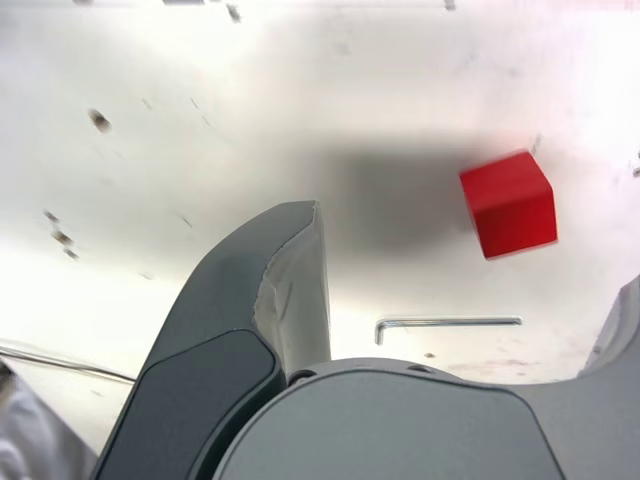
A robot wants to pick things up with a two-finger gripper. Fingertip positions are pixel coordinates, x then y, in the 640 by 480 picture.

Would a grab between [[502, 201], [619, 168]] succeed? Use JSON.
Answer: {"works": false, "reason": "finger_hits_object"}

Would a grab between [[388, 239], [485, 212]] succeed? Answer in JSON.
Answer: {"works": false, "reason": "finger_hits_object"}

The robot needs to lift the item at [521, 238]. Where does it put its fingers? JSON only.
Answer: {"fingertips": [[448, 212], [558, 178]]}

